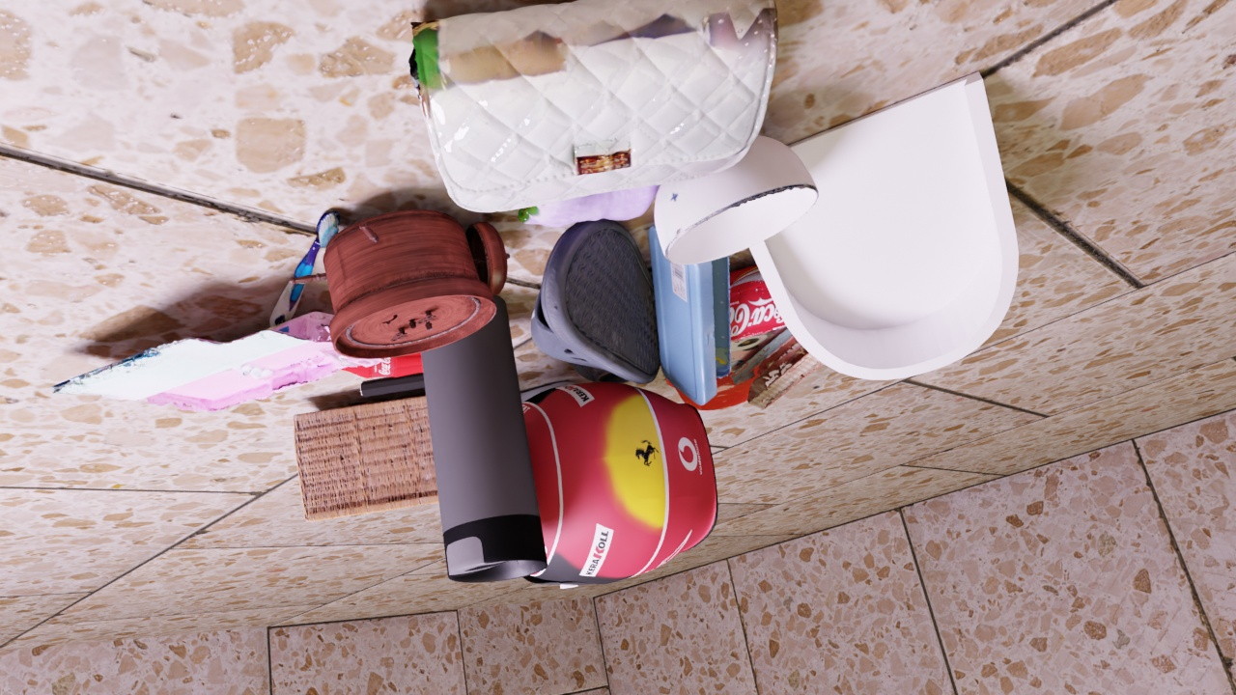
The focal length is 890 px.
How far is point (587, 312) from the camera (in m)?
0.714
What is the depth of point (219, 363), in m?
0.727
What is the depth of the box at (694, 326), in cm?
77.7
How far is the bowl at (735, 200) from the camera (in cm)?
61.8
